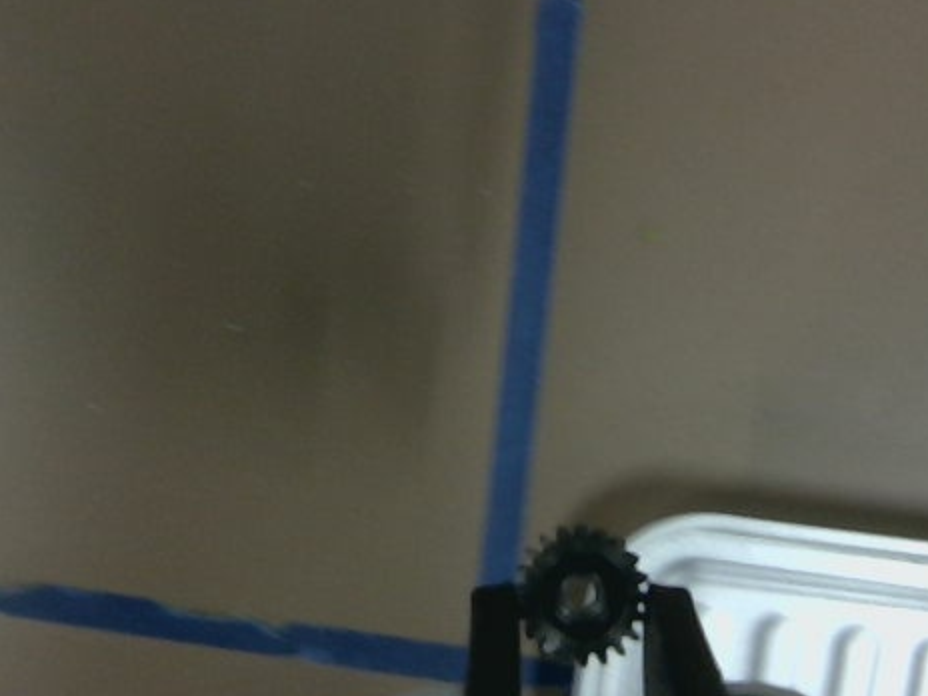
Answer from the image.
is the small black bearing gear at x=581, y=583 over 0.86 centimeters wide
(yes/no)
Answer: Yes.
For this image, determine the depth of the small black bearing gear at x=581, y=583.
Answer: 15.0 centimeters.
